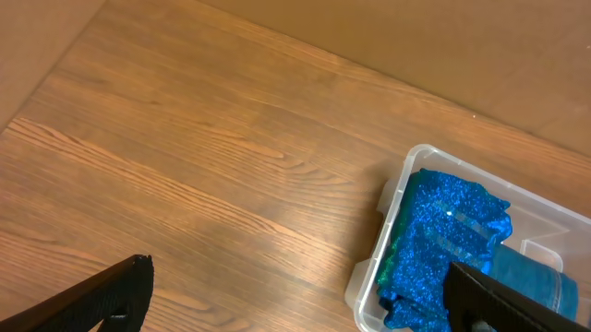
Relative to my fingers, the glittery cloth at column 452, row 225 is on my right.
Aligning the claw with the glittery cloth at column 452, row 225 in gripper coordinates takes 22.0 centimetres right and 18.7 centimetres down.
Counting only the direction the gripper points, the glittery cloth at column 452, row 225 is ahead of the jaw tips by 27.2 centimetres.
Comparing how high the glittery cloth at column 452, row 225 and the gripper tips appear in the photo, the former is higher.
